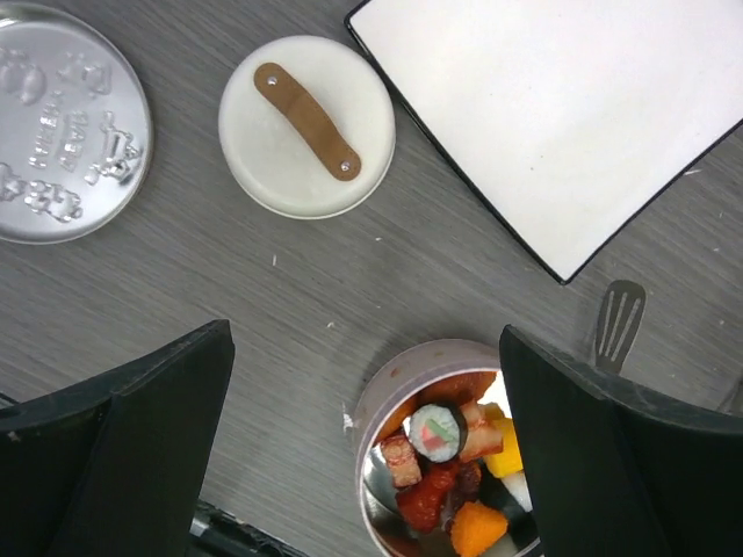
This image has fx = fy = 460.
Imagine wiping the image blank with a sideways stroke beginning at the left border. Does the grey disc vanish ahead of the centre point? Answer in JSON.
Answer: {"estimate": "yes"}
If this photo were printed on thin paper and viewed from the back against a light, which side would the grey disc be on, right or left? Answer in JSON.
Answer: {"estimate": "right"}
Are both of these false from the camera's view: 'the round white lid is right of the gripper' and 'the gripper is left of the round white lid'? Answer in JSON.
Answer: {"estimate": "yes"}
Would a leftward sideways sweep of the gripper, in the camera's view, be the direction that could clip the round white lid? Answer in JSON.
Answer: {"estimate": "yes"}
